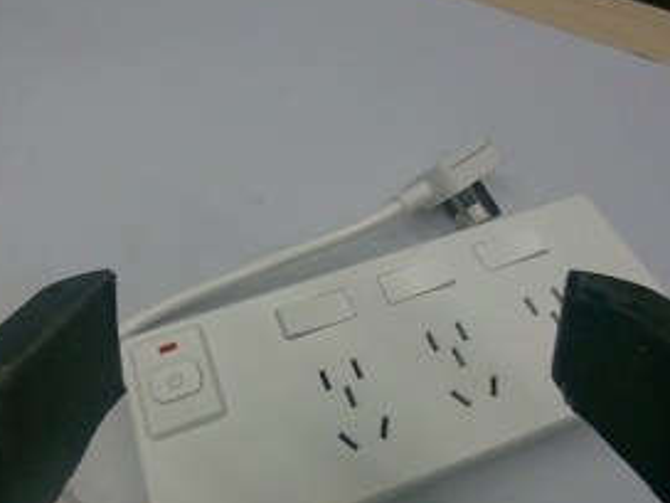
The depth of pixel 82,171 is 11 inches.
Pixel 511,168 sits 11 inches from the camera.
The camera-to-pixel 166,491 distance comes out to 7 inches.
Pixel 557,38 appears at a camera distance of 14 inches.
